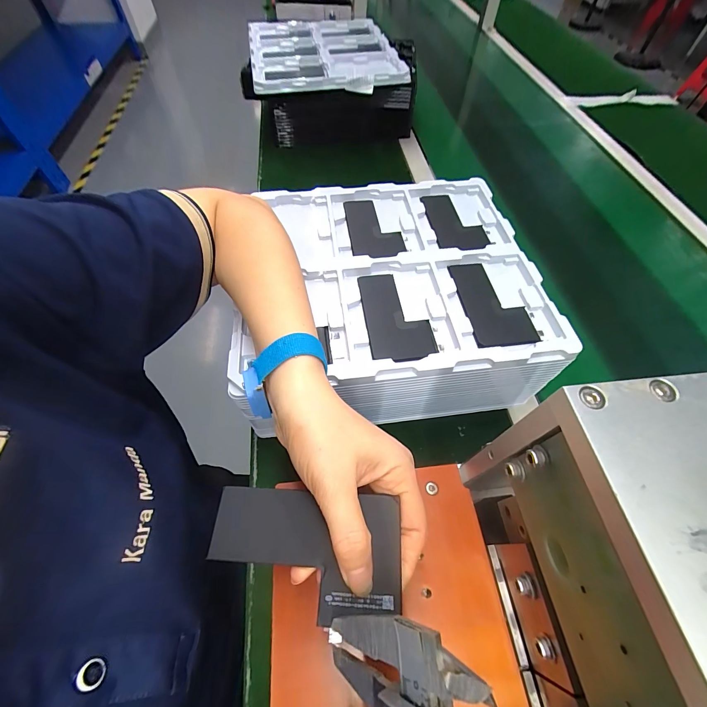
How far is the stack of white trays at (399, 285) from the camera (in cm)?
39.5
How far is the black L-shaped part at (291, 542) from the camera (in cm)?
18.1
